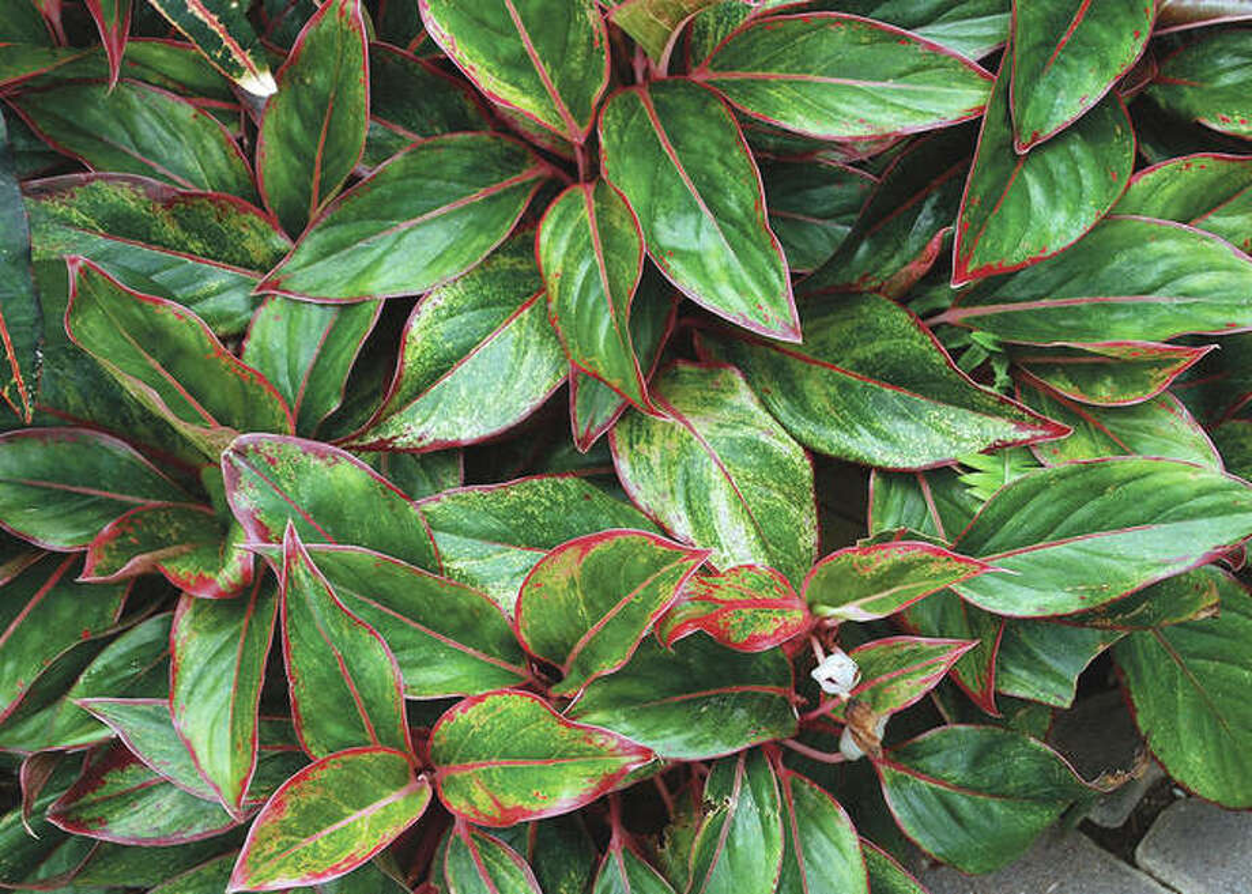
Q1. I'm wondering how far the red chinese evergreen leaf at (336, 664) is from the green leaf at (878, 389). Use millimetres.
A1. Close to 283 mm.

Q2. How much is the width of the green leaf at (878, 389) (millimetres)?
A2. I'd estimate 74 mm.

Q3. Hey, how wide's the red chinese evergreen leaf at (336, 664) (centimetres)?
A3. My estimate is 4.5 cm.

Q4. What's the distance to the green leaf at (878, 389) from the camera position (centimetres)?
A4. That's 82.3 cm.

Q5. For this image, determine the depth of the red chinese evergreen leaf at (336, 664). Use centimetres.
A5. Approximately 73.8 cm.

